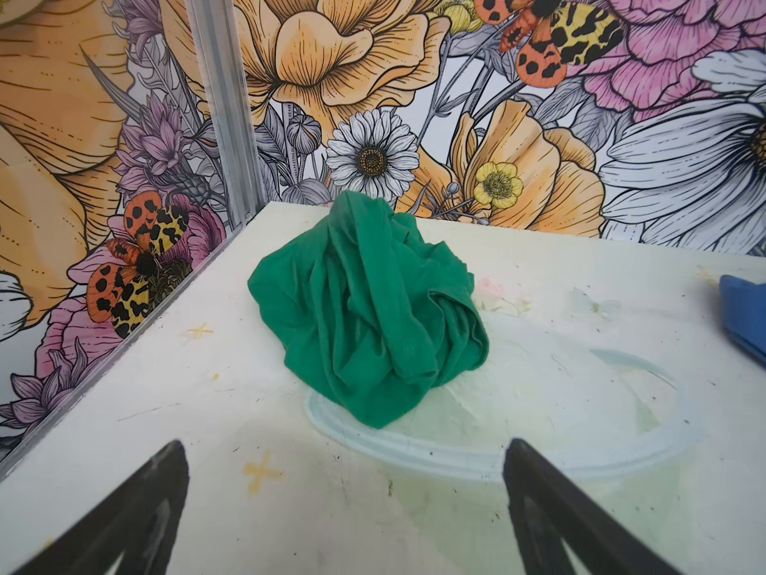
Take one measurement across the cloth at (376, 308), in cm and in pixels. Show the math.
Real size ≈ 16.7 cm
Endpoints: (296, 374), (449, 248)
Size in pixels = √((449 − 296)² + (374 − 248)²) = 198 px
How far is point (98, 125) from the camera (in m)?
0.280
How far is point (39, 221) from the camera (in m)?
0.248
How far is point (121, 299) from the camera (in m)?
0.327
